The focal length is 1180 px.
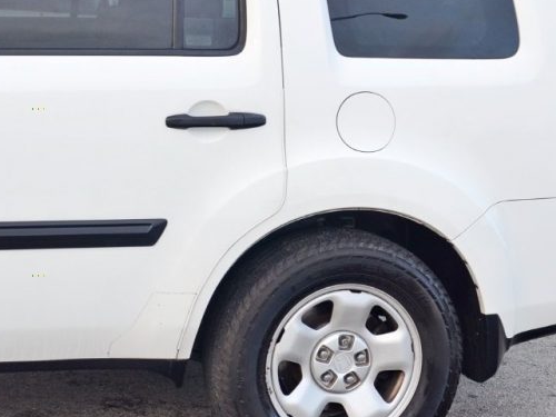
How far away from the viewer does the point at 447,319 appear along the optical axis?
3424 mm

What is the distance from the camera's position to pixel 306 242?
131 inches

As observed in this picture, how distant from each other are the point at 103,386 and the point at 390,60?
173 cm

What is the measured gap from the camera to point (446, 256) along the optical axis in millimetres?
3547

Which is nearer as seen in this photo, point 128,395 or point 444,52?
point 444,52

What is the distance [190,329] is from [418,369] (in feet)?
2.26

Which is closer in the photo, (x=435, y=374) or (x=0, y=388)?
(x=435, y=374)

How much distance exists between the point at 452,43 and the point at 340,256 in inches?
27.2

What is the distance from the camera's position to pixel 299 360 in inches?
133

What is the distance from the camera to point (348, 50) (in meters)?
3.31

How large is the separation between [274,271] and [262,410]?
408 millimetres

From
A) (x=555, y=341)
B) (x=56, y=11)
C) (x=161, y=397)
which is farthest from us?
(x=555, y=341)

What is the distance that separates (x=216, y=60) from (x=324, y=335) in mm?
840

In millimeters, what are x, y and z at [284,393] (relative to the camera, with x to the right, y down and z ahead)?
(18, 541, 3446)

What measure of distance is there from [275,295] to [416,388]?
53cm

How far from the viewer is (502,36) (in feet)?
11.2

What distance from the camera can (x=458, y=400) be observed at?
4230mm

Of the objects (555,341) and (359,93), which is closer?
(359,93)

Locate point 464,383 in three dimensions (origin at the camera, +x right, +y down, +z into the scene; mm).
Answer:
(696, 653, 4411)

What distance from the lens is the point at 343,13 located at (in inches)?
131

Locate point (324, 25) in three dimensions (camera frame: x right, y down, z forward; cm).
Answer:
(13, -51, 328)

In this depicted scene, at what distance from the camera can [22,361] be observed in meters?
3.28

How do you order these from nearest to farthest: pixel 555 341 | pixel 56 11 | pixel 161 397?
pixel 56 11
pixel 161 397
pixel 555 341
